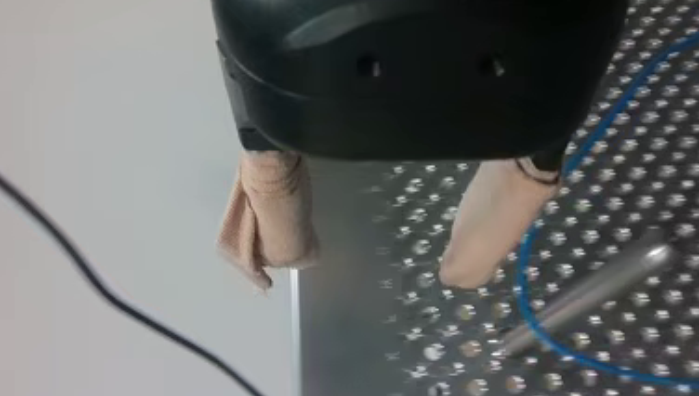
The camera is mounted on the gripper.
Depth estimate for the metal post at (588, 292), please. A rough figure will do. 20 centimetres
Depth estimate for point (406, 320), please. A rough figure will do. 31 centimetres
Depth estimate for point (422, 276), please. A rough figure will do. 32 centimetres
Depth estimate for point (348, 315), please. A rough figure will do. 31 centimetres
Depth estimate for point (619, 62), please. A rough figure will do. 39 centimetres
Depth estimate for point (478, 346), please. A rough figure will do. 30 centimetres
